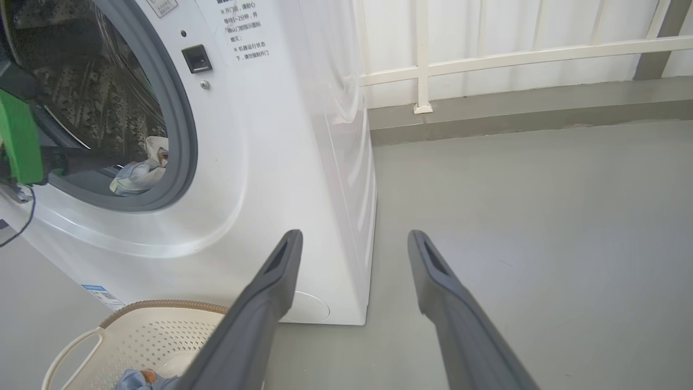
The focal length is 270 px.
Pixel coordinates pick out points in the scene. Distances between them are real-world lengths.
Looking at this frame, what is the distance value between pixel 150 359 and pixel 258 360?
0.57 metres

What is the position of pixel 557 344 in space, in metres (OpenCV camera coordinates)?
(0.316, 0.225, 0.381)

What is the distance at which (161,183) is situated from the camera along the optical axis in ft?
1.04

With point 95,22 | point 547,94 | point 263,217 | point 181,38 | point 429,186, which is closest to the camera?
point 181,38

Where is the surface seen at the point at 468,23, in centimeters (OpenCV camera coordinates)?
(38.8, -54.0, 82.1)

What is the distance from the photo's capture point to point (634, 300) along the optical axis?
0.40 meters

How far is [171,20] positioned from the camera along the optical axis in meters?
0.21

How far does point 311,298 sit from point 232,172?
228mm

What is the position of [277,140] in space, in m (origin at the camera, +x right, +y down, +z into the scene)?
(-0.062, -0.049, 0.243)

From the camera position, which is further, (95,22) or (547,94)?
(547,94)

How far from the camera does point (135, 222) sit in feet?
1.24

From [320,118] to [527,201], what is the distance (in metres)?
0.59

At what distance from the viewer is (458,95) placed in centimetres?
100.2

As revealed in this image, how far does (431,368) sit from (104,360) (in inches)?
19.94

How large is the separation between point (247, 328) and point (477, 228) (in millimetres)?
614

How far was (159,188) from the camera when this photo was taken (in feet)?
1.06

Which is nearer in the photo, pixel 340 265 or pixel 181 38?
pixel 181 38

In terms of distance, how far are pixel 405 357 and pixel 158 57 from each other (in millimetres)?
494

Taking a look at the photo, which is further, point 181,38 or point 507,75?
point 507,75

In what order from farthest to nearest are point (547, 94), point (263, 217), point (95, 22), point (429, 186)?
1. point (547, 94)
2. point (429, 186)
3. point (95, 22)
4. point (263, 217)

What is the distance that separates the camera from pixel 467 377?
0.181 ft

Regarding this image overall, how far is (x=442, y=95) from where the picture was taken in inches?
39.60

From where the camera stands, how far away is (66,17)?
1.389 ft
